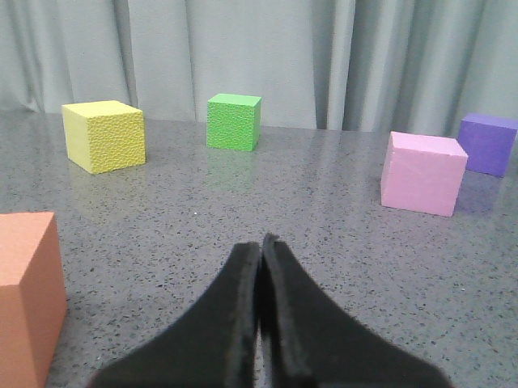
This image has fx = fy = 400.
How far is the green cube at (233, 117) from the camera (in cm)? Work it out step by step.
Actual size: about 7.3 cm
Edges: (232, 149), (235, 95)
Size in the image = sqrt((235 - 232)^2 + (149 - 95)^2) = 54 px
Depth = focal length * actual size / size in the image = 400 * 7.3 / 54 = 54.1 cm
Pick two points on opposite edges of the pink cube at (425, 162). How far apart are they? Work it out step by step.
Actual size: about 7.6 cm
Edges: (417, 211), (430, 136)
Size in the image = sqrt((430 - 417)^2 + (211 - 136)^2) = 76 px
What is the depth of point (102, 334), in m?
0.209
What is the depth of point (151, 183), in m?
0.398
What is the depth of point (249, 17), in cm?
58.8
